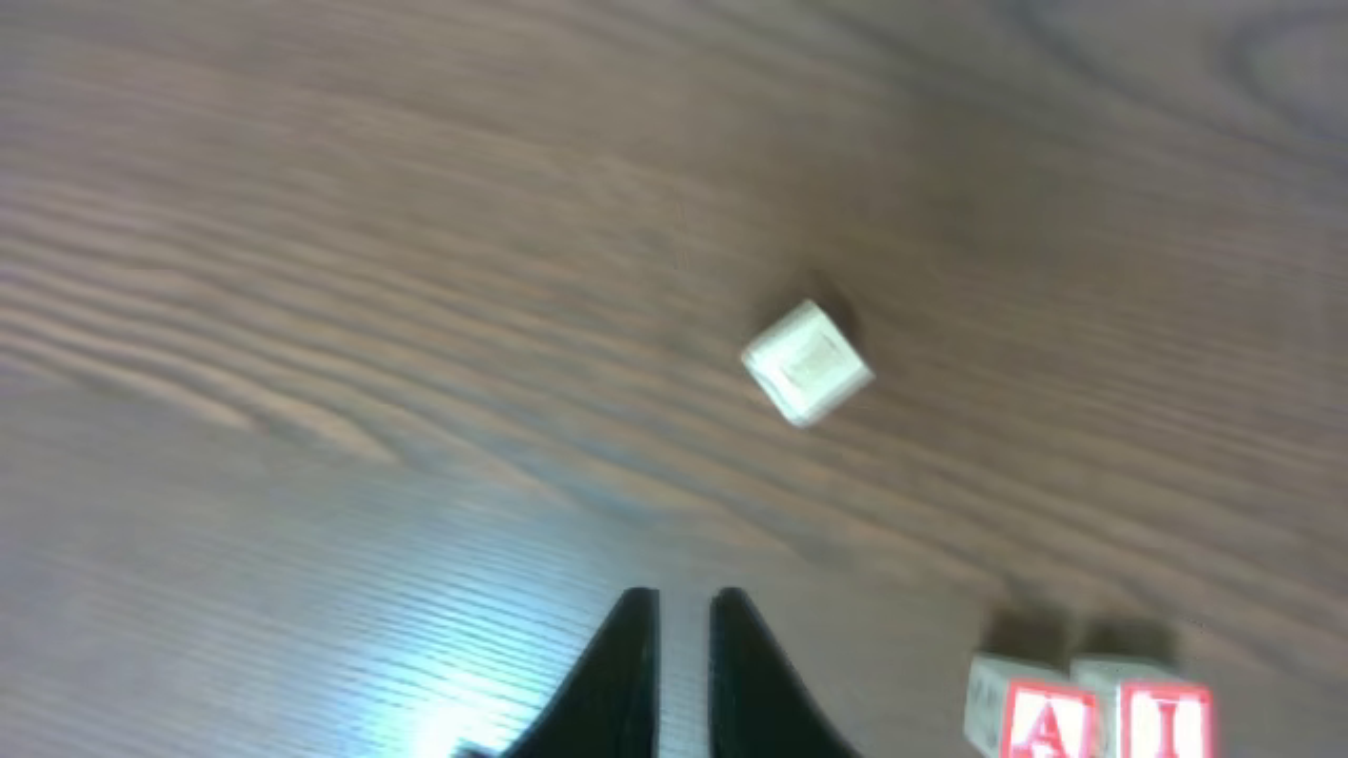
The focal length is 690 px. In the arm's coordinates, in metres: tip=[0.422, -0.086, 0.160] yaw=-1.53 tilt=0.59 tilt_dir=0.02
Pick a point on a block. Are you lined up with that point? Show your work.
Block: pixel (803, 361)
Where the gripper would land: (671, 525)
Error right in the picture ≈ 0.045 m
Error up in the picture ≈ 0.060 m
Picture right, in the arm's axes = (cos(yaw), sin(yaw)) = (cos(-1.53), sin(-1.53)) = (0.041, -0.999)
Picture up, in the arm's axes = (-sin(yaw), cos(yaw)) = (0.999, 0.041)
Move = error right × picture right + error up × picture up = 0.045 × (0.041, -0.999) + 0.060 × (0.999, 0.041) = (0.062, -0.042) m
New position = tip + move = (0.422, -0.086) + (0.062, -0.042) = (0.484, -0.128) m
Distance to move = √(0.062² + (-0.042)²) = 0.075 m
Lined up (within 0.02 m)? 0.075 ≥ 0.02, so no
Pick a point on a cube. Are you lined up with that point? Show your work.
Cube: pixel (1153, 704)
Where the gripper would land: (671, 525)
Error right in the picture ≈ 0.161 m
Error up in the picture ≈ -0.056 m
Picture right, in the arm's axes = (cos(yaw), sin(yaw)) = (cos(-1.53), sin(-1.53)) = (0.041, -0.999)
Picture up, in the arm's axes = (-sin(yaw), cos(yaw)) = (0.999, 0.041)
Move = error right × picture right + error up × picture up = 0.161 × (0.041, -0.999) + (-0.056) × (0.999, 0.041) = (-0.049, -0.163) m
New position = tip + move = (0.422, -0.086) + (-0.049, -0.163) = (0.373, -0.249) m
Distance to move = √((-0.049)² + (-0.163)²) = 0.170 m
Lined up (within 0.02 m)? 0.170 ≥ 0.02, so no
